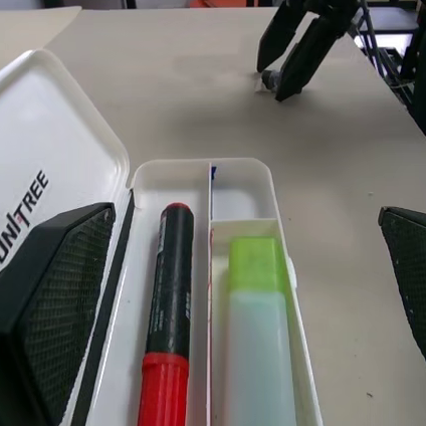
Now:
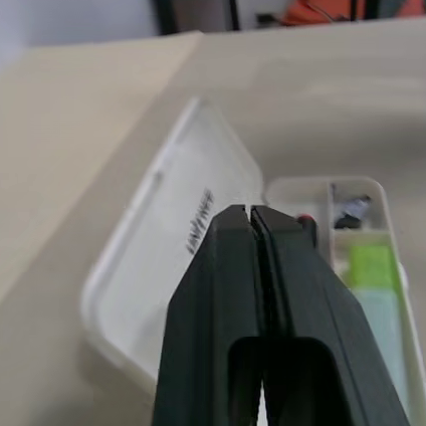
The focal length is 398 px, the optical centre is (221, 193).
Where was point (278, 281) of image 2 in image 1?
on the gripper
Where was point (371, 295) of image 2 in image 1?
[253, 299]
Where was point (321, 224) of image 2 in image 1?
[198, 214]
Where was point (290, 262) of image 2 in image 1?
on the gripper
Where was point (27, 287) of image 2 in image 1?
out of view
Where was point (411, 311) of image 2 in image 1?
[300, 316]
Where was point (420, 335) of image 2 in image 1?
[311, 345]
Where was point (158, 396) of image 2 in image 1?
on the gripper
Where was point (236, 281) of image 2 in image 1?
on the gripper
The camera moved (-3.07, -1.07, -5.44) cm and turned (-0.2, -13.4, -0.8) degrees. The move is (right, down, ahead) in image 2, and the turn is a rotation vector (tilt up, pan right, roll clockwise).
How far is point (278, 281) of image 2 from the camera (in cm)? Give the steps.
Same point in image 1: it moves with the camera, so can't triangulate
Depth ≈ 6.6 cm
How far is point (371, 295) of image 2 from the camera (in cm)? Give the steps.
Same point in image 1: (253, 299)
Lens distortion: small
Corrected for the turn = (253, 299) rotated by (0.2, 13.4, 0.8) degrees = (349, 304)
Shift in x = 349 - 371 = -22 px
Pixels from centre = 349 - 221 = 128 px
Depth = (focal length · move right - pixels from centre · move ahead) / shift = (398 · (-3.07) - 128 · (-5.44)) / (-22) = (-1221.86 - (-696.32)) / (-22) = -525.54 / (-22) = 23.9 cm
